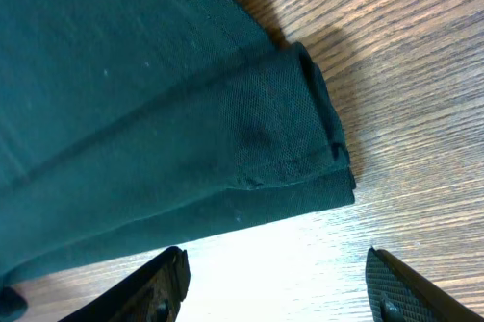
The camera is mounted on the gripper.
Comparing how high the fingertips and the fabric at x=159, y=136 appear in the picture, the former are lower.
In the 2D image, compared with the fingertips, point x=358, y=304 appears lower.
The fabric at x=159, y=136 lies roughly 107 millimeters from the fingertips.
